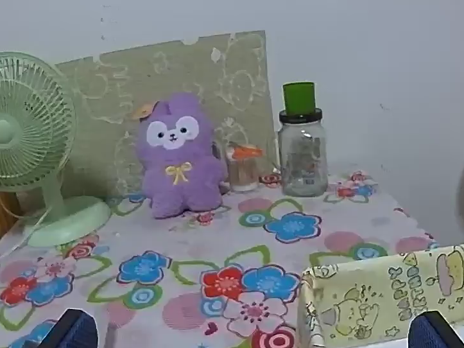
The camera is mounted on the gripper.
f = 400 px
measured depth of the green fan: 47.1 cm.
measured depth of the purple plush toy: 63.4 cm.
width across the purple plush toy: 12.6 cm.
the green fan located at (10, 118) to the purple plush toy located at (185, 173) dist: 29.0 cm.
